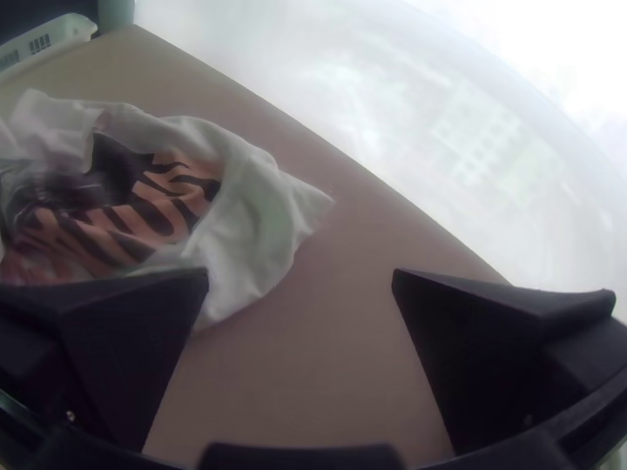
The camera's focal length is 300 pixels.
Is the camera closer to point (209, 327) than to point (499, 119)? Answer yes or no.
Yes.

